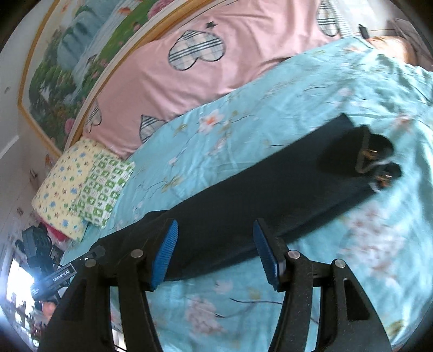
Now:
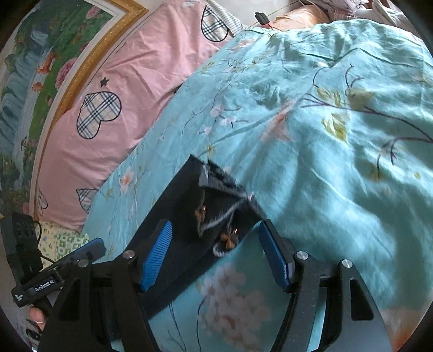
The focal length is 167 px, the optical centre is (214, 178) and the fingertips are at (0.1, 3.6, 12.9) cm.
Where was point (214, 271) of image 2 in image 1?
[363, 207]
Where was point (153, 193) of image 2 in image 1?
[265, 135]
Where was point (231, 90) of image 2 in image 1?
[358, 82]
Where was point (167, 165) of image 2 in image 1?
[285, 117]
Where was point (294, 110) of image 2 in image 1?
[415, 120]
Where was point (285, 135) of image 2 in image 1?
[410, 132]
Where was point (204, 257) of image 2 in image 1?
[362, 190]
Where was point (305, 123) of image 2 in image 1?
[420, 131]
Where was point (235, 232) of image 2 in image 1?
[387, 177]
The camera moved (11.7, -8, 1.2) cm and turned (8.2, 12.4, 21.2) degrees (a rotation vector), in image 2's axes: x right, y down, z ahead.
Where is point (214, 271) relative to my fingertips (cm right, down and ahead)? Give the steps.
Match in image 1: (363, 207)
Lens distortion: too large to triangulate
Estimated depth ≈ 12.1 cm
Right of the camera ≈ -0.1 cm
Down from the camera ≈ 7.7 cm
From the fingertips = (right, down, depth) - fingertips = (-0.1, 7.7, 12.1) - (0.1, 3.6, 12.9) = (-0.2, 4.1, -0.8) cm
Is that point where the fingertips would close? no
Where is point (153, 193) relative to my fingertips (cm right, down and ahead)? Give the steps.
Match in image 1: (265, 135)
Lens distortion: too large to triangulate
Estimated depth ≈ 29.9 cm
Right of the camera ≈ -11.6 cm
Down from the camera ≈ 2.8 cm
From the fingertips = (right, down, depth) - fingertips = (-11.6, 2.8, 29.9) - (0.1, 3.6, 12.9) = (-11.7, -0.8, 17.0) cm
Is that point where the fingertips would close? no
